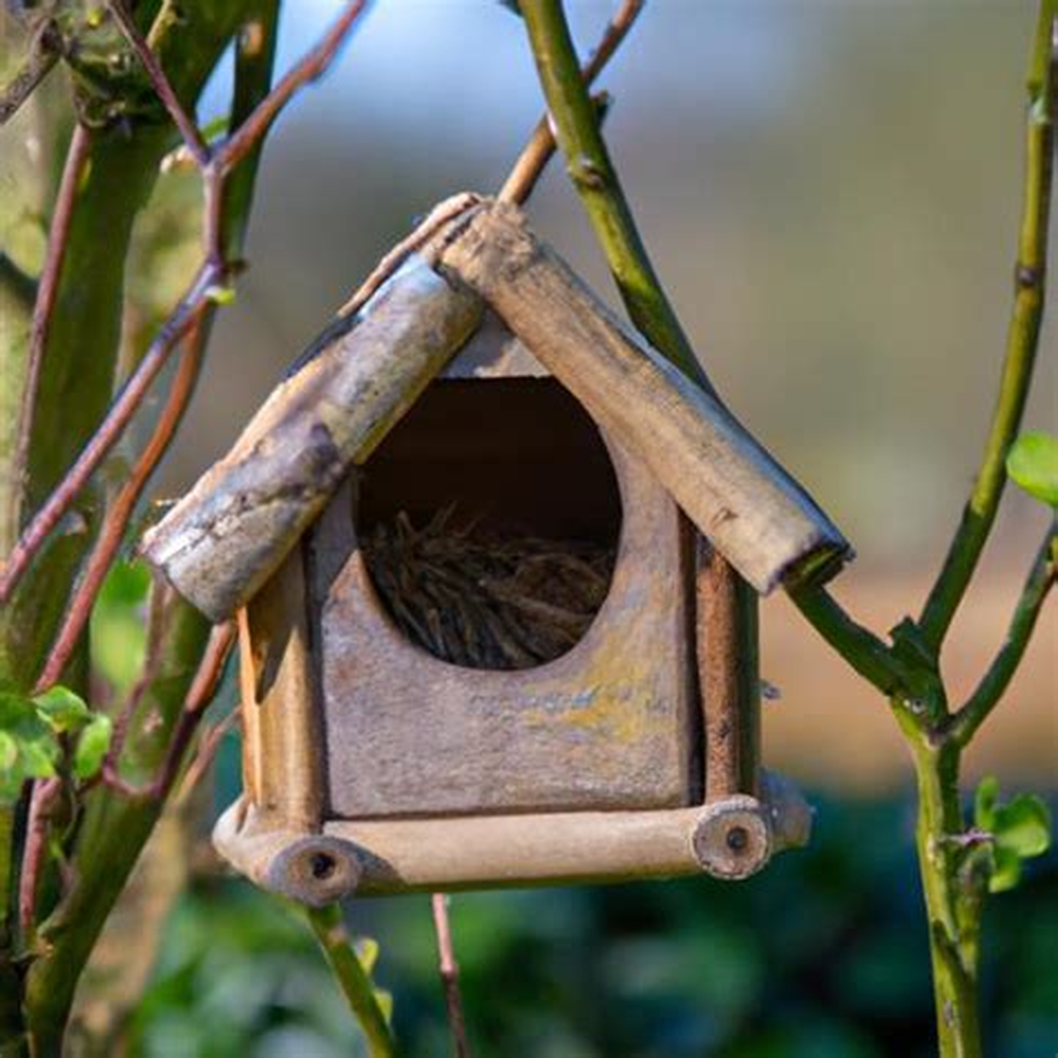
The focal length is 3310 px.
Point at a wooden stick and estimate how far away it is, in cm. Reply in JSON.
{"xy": [512, 847], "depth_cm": 80.2}
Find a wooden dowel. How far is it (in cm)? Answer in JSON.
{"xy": [643, 400], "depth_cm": 80.9}
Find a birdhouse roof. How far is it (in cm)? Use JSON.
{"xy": [398, 376], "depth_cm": 80.0}
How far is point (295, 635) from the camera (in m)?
0.823
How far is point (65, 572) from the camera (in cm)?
94.4
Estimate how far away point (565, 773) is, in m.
0.816
